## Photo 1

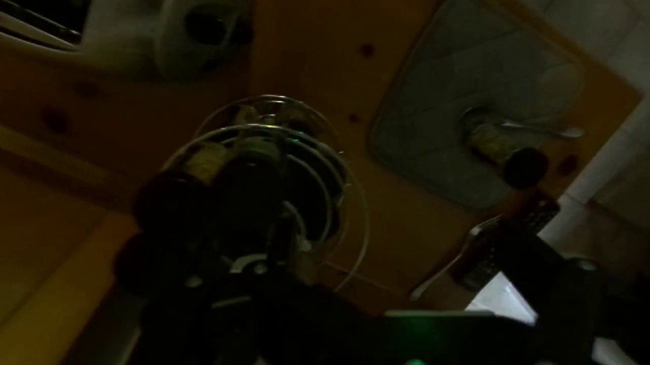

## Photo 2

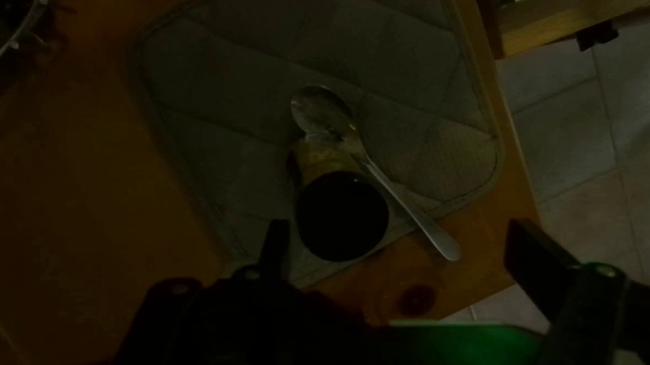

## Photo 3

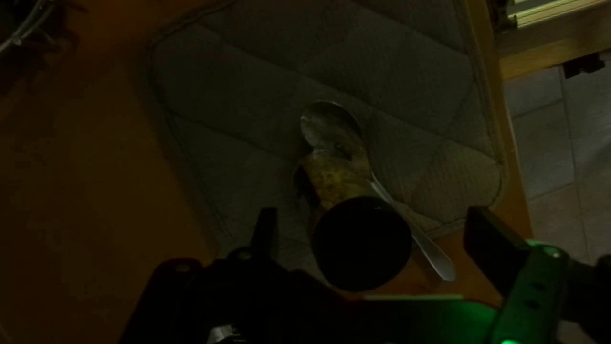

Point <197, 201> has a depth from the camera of 0.24 m.
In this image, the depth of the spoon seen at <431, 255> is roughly 0.26 m.
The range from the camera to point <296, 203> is 0.24 m.
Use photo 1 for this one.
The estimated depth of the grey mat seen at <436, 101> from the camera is 0.43 m.
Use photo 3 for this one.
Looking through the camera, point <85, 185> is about 0.23 m away.
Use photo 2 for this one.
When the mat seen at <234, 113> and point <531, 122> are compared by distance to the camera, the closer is the mat seen at <234, 113>.
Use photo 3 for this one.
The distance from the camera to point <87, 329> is 0.26 m.
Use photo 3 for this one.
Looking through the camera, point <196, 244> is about 0.25 m away.
